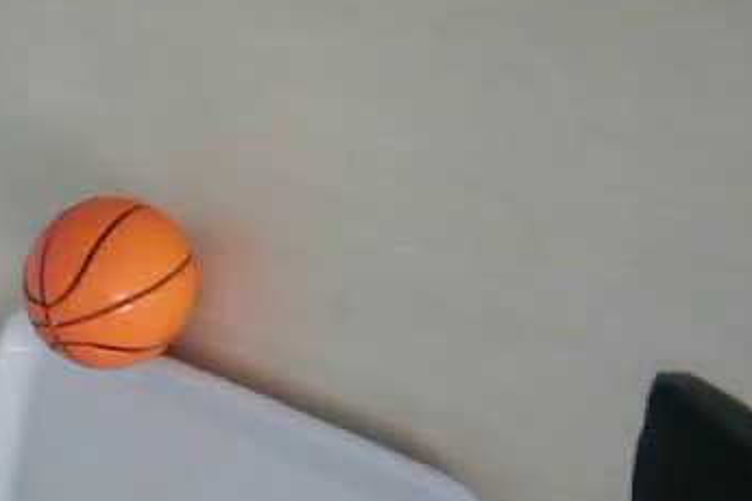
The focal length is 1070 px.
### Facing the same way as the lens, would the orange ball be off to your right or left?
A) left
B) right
A)

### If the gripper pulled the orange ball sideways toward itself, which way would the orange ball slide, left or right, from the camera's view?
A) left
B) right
B)

